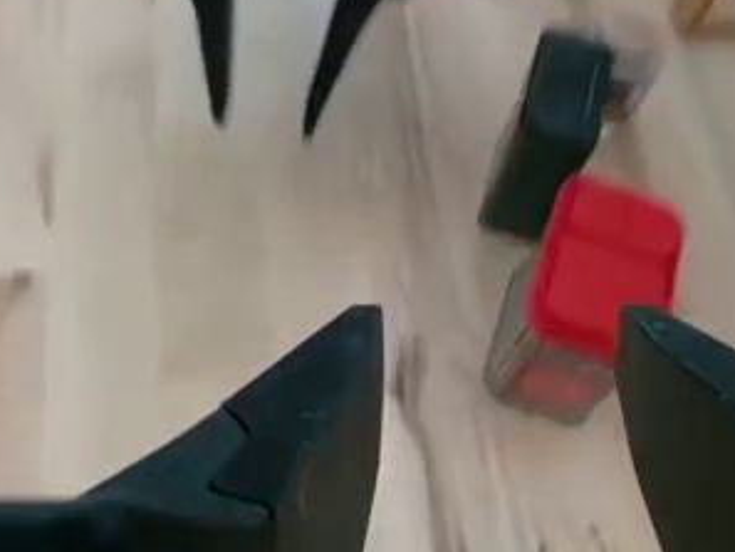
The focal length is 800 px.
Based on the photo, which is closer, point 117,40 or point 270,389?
point 270,389

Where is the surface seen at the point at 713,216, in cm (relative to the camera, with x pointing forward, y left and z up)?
(37.9, -17.0, 2.9)

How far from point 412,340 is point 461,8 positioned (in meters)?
0.191

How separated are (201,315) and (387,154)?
114 millimetres

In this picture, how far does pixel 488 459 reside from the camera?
32.4 centimetres

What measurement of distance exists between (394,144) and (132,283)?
13.4cm

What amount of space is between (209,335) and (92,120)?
4.71 inches

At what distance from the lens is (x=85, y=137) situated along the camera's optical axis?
1.212 ft

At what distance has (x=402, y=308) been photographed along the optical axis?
0.347 meters

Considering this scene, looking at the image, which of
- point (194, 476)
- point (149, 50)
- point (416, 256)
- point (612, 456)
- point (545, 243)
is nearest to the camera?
point (194, 476)

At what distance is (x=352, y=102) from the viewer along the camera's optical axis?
389 mm

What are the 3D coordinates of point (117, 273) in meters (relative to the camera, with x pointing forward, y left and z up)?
(0.344, 0.103, 0.002)

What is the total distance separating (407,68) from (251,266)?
0.133 metres

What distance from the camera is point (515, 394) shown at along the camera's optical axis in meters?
0.319

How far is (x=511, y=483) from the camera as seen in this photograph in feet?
1.051

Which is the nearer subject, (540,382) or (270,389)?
(270,389)

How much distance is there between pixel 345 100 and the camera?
389 millimetres

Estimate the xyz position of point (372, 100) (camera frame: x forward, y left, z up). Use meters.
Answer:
(0.391, -0.003, 0.087)

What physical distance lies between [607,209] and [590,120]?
0.126 feet

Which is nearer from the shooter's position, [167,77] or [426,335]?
[426,335]

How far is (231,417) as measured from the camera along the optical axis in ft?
0.243

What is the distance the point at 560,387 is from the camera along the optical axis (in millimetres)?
299

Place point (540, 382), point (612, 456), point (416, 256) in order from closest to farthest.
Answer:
point (540, 382) < point (612, 456) < point (416, 256)
